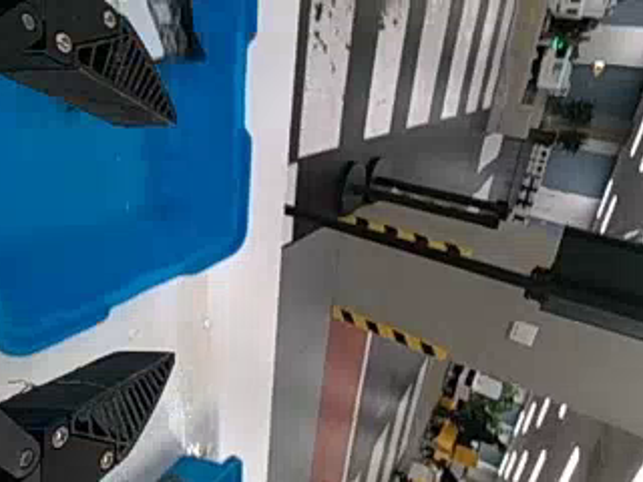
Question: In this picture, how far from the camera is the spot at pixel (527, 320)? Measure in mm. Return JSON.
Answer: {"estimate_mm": 2312}

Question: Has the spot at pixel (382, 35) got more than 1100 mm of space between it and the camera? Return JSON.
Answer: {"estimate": true}

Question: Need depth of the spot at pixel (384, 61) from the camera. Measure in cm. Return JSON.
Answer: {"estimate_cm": 258.8}

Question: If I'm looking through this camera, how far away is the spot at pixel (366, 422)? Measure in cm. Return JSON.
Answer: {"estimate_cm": 456.2}

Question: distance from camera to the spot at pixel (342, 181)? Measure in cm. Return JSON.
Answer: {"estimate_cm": 258.4}

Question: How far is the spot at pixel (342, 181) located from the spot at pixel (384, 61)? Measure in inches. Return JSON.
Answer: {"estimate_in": 30.3}

